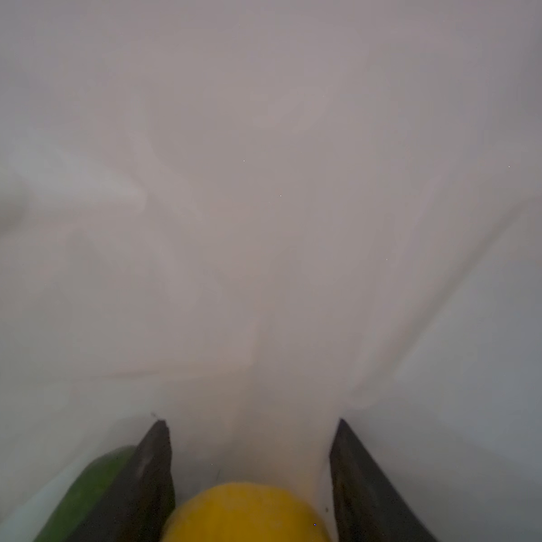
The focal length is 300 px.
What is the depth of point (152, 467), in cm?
7.8
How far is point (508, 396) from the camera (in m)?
0.105
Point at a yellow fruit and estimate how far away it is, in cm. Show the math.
Position in the image: (253, 512)
Endpoints: (174, 512), (315, 512)
Size in pixels = 315 - 174 = 141 px
Actual size ≈ 3.8 cm
Distance = focal length * actual size / size in pixels = 300 * 3.8 / 141 = 8.1 cm
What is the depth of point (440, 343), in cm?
11.7
